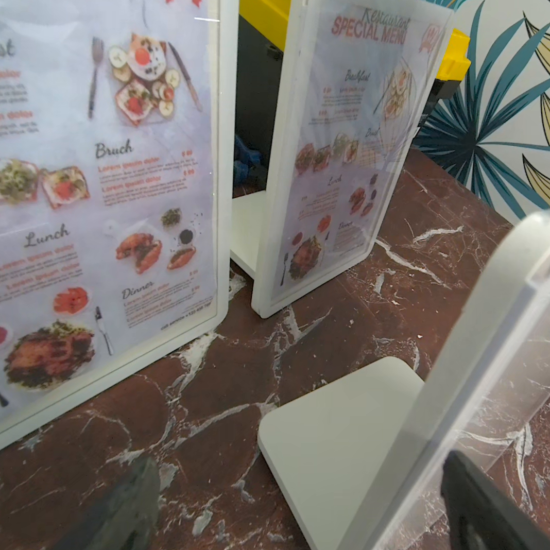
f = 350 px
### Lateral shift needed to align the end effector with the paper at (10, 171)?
0.113 m left

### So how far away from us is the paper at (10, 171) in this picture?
0.134 m

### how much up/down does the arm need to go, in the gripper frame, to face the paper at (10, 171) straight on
0.059 m up

